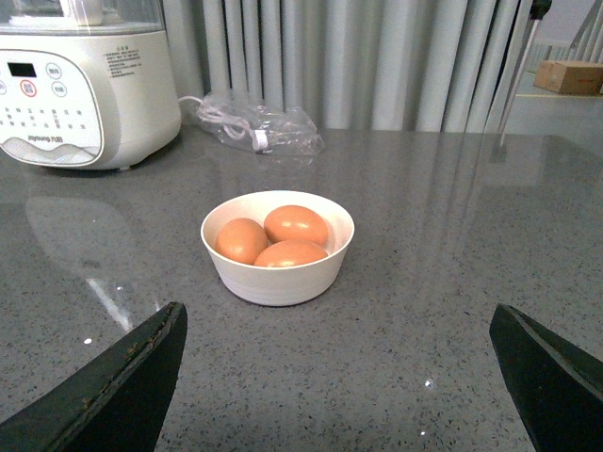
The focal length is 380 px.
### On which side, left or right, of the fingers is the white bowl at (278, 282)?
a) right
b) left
b

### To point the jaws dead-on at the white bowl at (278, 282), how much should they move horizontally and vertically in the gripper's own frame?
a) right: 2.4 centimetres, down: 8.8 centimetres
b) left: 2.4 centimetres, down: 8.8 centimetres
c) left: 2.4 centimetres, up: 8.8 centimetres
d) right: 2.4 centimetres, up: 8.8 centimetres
b

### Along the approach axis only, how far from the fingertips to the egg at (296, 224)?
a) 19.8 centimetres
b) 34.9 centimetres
a

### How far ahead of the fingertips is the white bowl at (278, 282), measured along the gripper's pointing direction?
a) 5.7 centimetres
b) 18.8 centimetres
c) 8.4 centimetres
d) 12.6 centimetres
d

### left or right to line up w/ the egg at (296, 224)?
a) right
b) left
b

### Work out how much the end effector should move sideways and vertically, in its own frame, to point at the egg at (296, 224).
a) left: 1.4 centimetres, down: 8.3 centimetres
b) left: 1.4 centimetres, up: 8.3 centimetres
a

